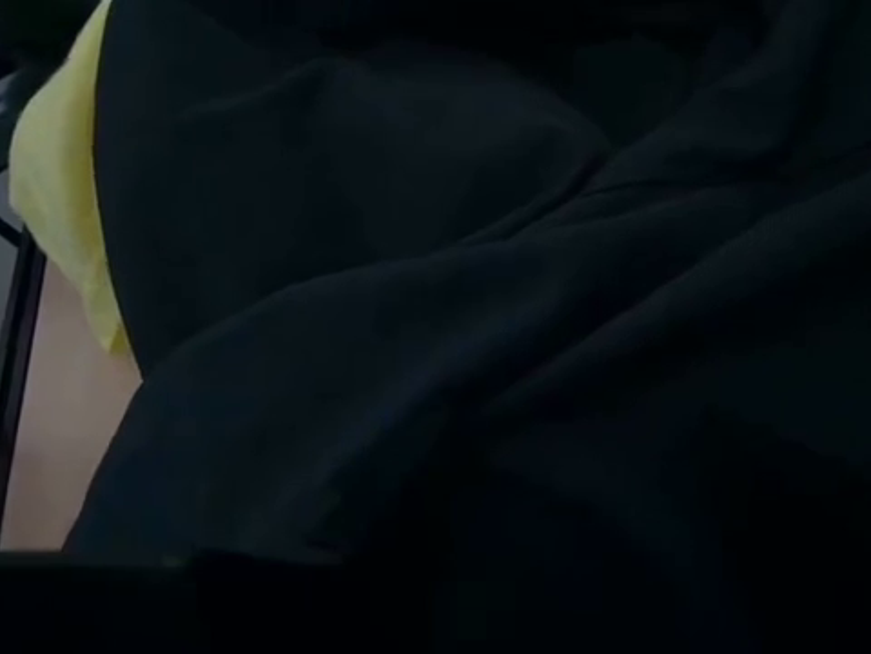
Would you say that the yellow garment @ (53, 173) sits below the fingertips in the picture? no
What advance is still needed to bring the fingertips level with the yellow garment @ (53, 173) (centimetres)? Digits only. 11.8
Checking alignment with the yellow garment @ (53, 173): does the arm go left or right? left
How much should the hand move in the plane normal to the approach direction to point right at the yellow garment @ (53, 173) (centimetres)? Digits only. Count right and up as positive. [-17.7, 3.5]
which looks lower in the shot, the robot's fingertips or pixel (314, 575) pixel (314, 575)
